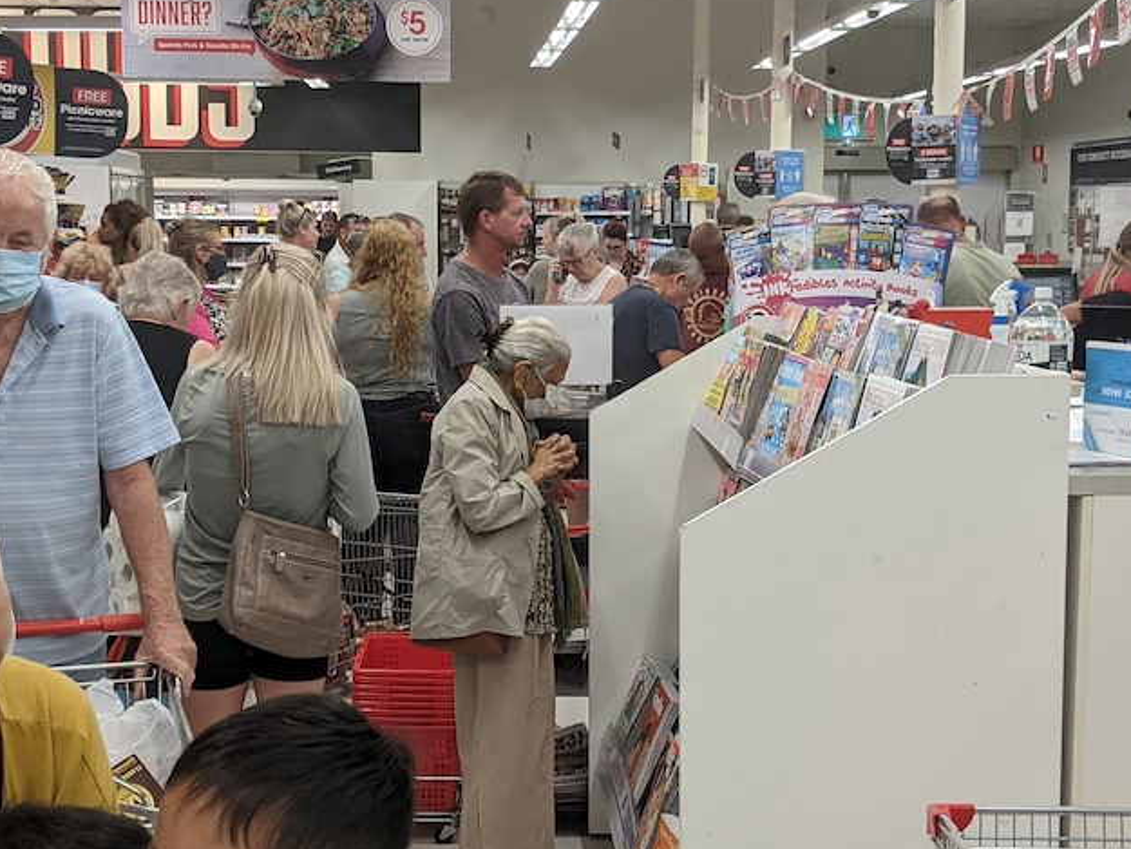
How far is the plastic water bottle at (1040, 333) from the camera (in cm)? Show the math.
Edge pixels: (1040, 286), (1040, 367)
Physical size ≈ 18.3 cm
Apparent size = 367 − 286 = 81 px
Focal length ≈ 1340 px
Depth = focal length × physical size / apparent size = 1340 × 18.3 / 81 = 302.7 cm
